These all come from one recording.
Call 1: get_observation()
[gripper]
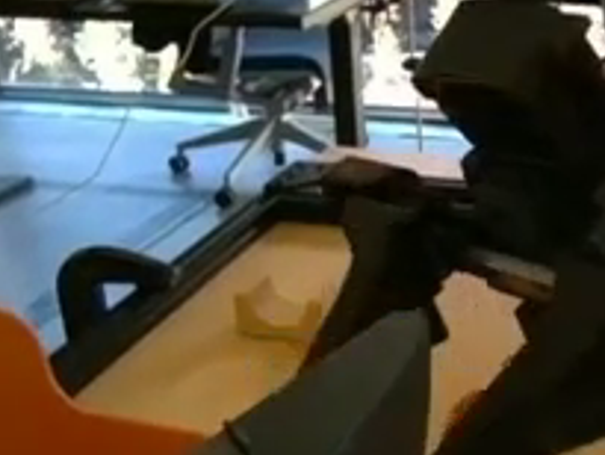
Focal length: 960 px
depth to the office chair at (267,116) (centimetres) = 328
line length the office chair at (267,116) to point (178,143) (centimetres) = 45
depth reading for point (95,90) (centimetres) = 396
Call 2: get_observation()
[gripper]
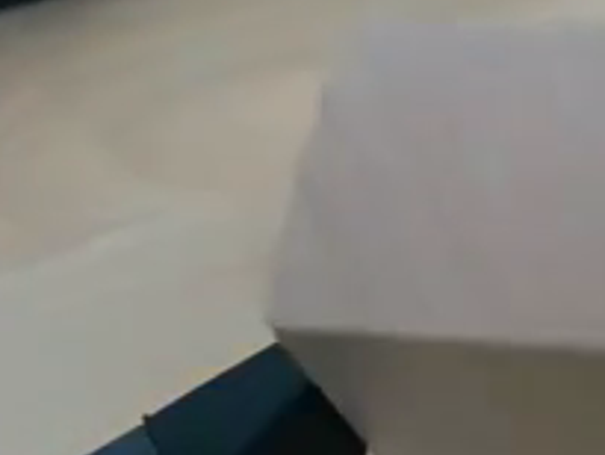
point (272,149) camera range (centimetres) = 16
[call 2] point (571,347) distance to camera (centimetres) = 7
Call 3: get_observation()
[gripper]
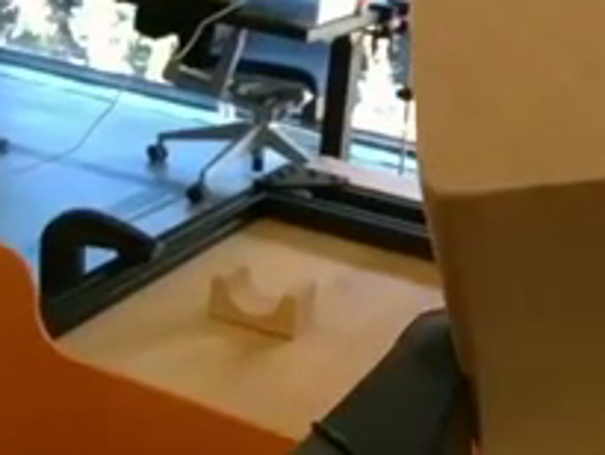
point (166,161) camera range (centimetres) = 347
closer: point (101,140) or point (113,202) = point (113,202)
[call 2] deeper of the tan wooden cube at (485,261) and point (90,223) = point (90,223)
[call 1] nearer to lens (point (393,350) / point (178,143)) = point (393,350)
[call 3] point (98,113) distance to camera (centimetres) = 392
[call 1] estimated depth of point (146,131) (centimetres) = 389
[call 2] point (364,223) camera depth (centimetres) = 7
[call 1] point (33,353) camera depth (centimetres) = 43
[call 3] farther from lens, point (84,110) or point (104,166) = point (84,110)
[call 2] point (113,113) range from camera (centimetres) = 17
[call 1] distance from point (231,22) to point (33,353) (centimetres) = 183
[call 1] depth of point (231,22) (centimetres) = 218
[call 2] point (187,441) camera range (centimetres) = 8
